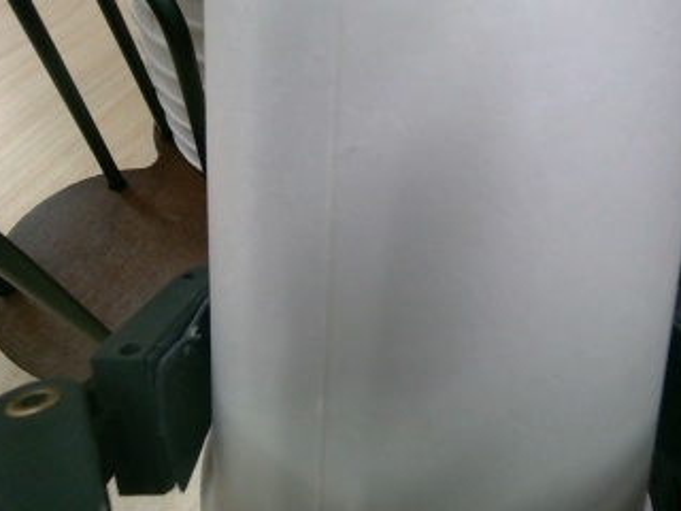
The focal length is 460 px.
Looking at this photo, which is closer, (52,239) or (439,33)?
(439,33)

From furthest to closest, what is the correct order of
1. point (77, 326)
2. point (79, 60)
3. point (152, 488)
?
point (79, 60), point (77, 326), point (152, 488)

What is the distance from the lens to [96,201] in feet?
0.733

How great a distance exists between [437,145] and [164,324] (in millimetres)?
49

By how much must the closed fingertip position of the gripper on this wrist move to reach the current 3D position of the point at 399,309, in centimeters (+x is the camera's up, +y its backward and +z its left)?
(0.1, 5.8, 1.0)

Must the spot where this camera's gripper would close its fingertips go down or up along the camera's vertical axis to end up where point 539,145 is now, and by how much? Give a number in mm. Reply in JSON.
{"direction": "up", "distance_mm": 20}

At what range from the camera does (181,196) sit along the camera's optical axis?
22.8 centimetres

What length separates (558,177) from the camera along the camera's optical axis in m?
0.051

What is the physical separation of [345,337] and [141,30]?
0.178 m

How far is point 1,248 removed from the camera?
98 millimetres

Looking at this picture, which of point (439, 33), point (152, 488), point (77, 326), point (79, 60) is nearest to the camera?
point (439, 33)

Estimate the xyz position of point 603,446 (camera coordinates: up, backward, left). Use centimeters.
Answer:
(-2.5, -5.9, -3.5)

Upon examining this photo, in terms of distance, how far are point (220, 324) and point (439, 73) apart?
4.5cm

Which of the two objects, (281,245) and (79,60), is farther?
(79,60)

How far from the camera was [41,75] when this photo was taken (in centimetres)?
27.9

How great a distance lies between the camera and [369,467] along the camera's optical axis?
0.195 feet

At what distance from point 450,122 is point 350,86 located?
0.012 m

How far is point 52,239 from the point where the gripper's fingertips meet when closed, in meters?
0.176

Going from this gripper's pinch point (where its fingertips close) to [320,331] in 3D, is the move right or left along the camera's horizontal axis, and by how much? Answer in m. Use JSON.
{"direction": "left", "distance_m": 0.019}

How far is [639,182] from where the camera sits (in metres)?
0.052

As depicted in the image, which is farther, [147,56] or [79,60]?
[79,60]

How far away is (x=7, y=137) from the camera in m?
0.254

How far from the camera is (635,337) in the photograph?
2.25 inches

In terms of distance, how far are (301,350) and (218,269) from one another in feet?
0.058

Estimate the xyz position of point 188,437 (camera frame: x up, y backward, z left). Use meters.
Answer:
(-0.028, -0.073, 0.023)

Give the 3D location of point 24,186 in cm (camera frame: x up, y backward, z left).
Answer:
(3.5, -24.0, 15.8)

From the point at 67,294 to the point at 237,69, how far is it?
9.6 cm
